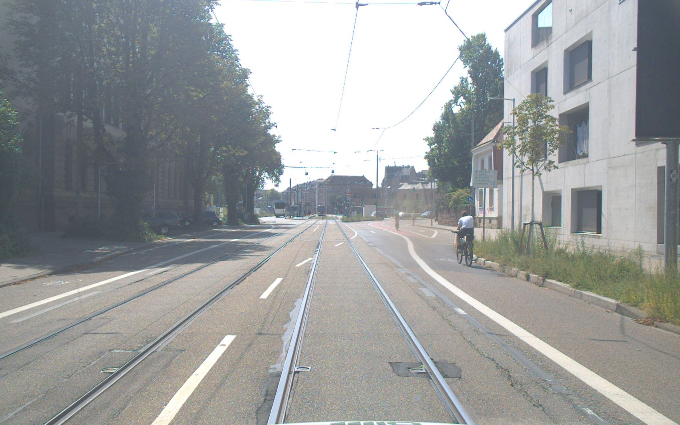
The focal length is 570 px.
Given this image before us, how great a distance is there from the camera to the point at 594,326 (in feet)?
27.5

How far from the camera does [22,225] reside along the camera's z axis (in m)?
19.0

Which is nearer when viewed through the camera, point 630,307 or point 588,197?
point 630,307

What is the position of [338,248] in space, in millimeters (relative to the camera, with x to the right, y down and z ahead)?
(-324, 1565, 24090)

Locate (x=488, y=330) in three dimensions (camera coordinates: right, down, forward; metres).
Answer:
(1.88, 1.53, 7.54)

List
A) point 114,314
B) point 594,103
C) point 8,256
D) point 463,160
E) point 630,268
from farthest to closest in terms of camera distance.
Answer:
point 463,160
point 594,103
point 8,256
point 630,268
point 114,314

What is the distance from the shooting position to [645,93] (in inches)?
399

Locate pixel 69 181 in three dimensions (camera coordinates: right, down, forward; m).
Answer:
(-17.28, -1.62, 35.74)

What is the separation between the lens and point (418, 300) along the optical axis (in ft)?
32.8

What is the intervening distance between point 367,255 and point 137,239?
13.7 m

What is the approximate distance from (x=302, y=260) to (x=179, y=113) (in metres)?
12.0

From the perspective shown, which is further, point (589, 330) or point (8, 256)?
point (8, 256)

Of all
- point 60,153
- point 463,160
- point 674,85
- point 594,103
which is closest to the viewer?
point 674,85

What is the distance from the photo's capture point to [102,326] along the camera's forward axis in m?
7.71

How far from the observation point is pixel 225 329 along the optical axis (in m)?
7.54

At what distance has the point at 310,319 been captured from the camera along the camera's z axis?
27.5ft

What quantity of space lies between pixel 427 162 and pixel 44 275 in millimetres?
65296

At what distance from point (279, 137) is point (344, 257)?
4438 centimetres

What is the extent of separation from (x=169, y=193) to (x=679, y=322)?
2152 inches

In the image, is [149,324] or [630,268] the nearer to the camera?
[149,324]

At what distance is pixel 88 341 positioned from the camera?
6.95m

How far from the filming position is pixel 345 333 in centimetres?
732

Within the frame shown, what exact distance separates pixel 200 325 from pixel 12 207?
1397 centimetres
